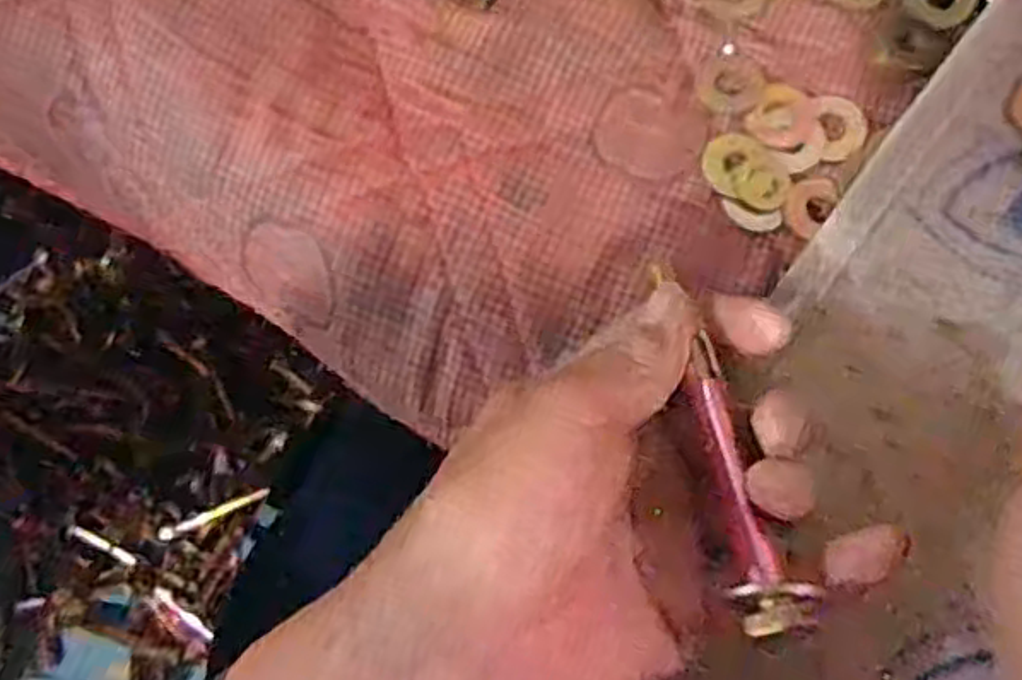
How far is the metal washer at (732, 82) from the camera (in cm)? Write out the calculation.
Edge pixels: (698, 86), (766, 86)
Actual span ≈ 2.4 cm
Span in pixels = 766 − 698 = 68 px
Focal length ≈ 980 px
Depth = focal length × actual span ÷ span in pixels = 980 × 2.4 ÷ 68 = 34.6 cm
